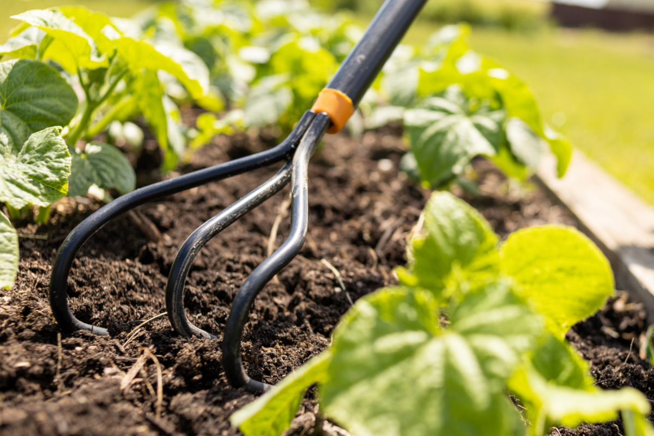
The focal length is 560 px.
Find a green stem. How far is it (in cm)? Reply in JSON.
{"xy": [85, 114], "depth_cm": 45.4}
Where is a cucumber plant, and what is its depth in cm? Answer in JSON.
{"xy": [460, 111], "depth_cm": 55.0}
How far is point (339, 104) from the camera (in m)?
0.437
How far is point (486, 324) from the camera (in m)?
0.264
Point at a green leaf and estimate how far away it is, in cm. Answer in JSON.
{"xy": [558, 274], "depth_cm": 30.9}
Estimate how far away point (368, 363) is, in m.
0.256
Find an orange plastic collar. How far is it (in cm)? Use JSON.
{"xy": [334, 108], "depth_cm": 43.5}
